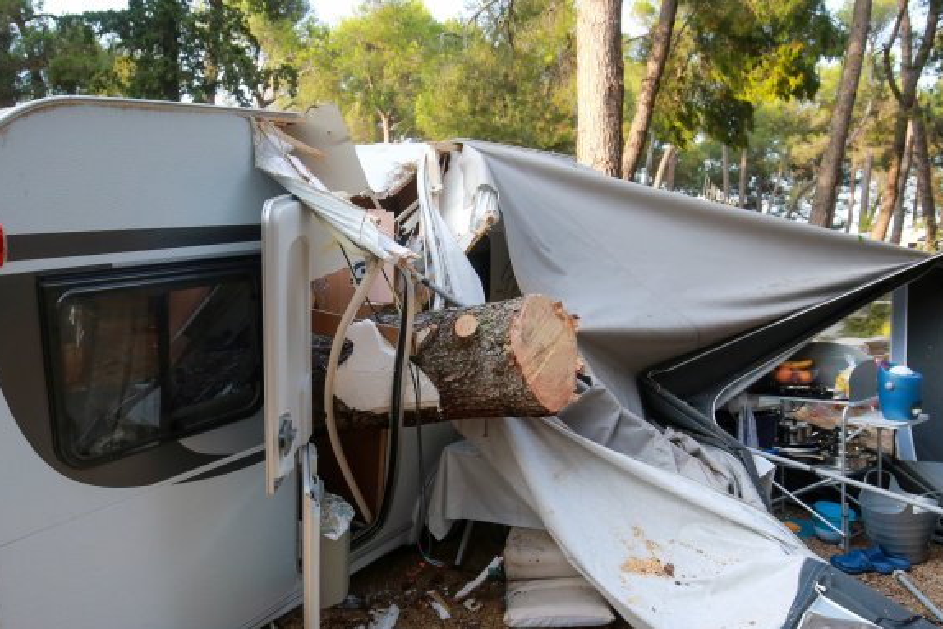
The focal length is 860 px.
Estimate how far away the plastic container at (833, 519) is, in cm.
545.3
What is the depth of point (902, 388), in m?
5.148
